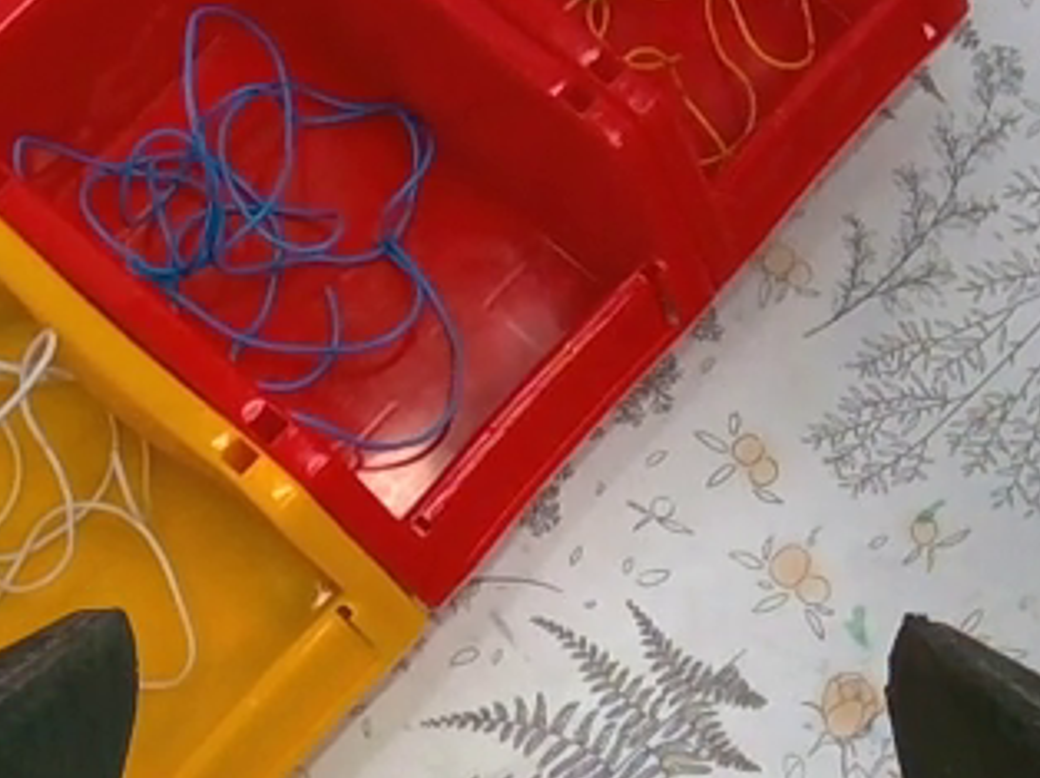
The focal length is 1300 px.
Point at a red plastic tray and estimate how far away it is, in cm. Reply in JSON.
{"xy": [554, 240], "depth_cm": 38.5}
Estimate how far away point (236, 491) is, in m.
0.303
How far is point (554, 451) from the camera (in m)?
0.350
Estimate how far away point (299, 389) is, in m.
0.377
